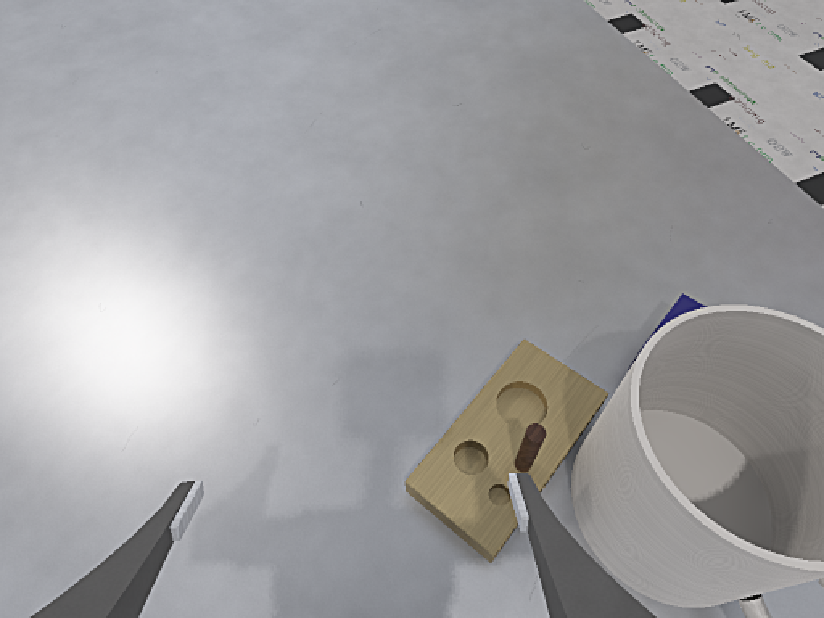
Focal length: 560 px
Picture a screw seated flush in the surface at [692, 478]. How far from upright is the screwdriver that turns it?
0°
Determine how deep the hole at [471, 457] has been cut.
0.011 m
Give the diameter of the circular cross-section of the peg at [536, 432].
0.009 m
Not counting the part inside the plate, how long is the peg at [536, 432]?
0.043 m
